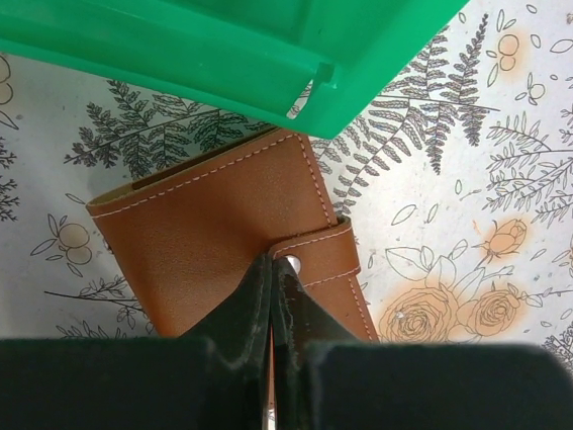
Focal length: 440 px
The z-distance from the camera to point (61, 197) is 148 millimeters.
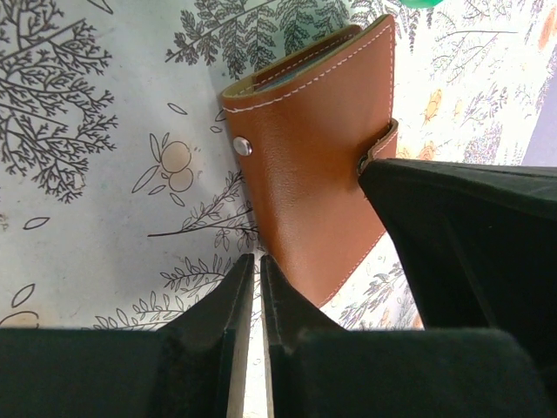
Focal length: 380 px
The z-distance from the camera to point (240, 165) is 128 millimeters.
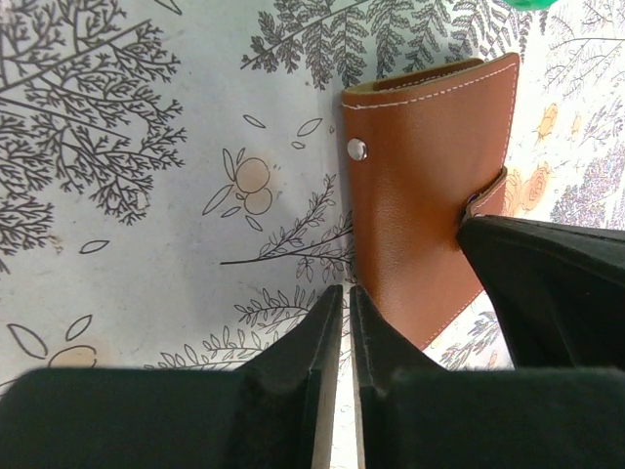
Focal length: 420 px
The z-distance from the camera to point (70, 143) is 86 millimeters.
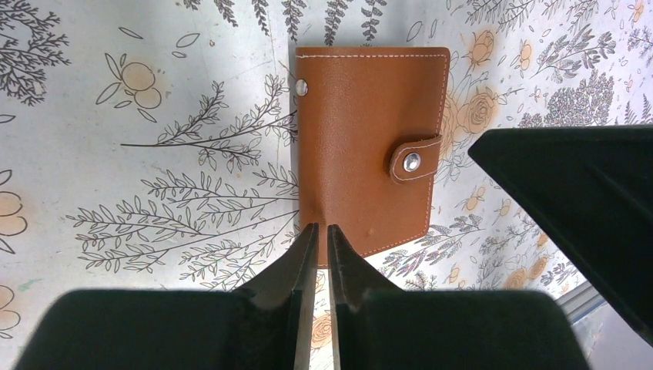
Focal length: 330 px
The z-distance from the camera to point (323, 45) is 146 millimeters.
